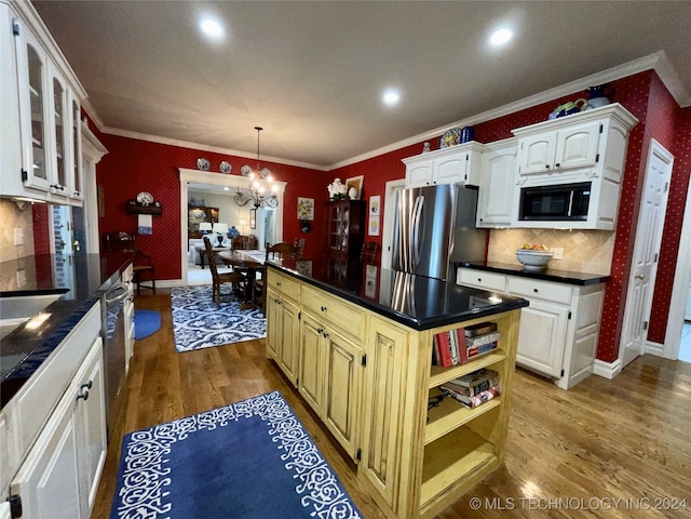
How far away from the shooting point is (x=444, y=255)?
3400mm

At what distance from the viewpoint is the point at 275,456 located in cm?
161

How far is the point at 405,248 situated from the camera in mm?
3854

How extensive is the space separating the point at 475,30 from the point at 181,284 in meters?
5.76

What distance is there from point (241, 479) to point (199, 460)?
0.93ft

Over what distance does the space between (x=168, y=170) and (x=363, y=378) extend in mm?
5505

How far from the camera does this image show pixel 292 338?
214cm

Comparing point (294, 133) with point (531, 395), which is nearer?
point (531, 395)

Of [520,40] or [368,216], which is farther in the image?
[368,216]

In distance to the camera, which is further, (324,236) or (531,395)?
(324,236)

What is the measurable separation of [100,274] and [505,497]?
2.45 m

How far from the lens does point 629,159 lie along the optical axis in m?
2.54

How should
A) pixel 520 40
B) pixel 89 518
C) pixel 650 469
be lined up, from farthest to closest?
1. pixel 520 40
2. pixel 650 469
3. pixel 89 518

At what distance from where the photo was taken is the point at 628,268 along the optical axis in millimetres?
2592

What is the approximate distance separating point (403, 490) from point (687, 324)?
5.61 metres

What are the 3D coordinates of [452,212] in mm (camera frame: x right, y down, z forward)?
(1202, -526, 3318)

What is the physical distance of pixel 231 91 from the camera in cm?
321

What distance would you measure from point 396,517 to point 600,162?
282 centimetres

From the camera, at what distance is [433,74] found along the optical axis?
277 cm

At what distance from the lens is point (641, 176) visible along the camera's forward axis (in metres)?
2.54

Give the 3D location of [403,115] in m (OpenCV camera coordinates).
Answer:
(0.73, -1.82, 3.74)

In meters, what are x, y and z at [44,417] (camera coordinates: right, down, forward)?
(-0.78, 0.41, 0.77)

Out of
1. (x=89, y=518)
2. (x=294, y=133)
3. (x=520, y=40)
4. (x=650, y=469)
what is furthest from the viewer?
(x=294, y=133)
